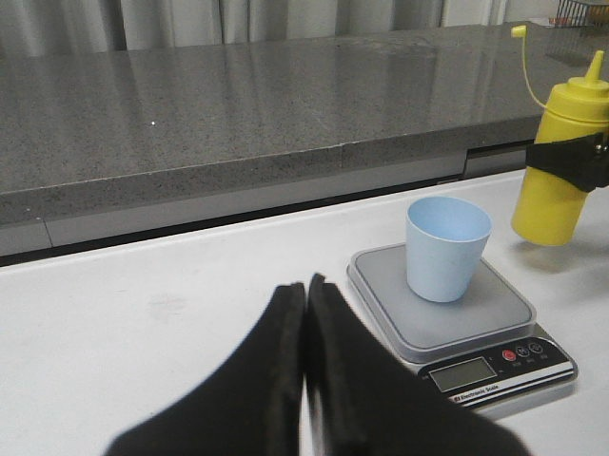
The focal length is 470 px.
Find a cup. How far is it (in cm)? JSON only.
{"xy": [444, 246], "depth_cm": 41.2}
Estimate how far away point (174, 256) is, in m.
0.57
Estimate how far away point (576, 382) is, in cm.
41.8
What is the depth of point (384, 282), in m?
0.48
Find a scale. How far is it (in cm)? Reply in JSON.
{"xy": [458, 317], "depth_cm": 43.7}
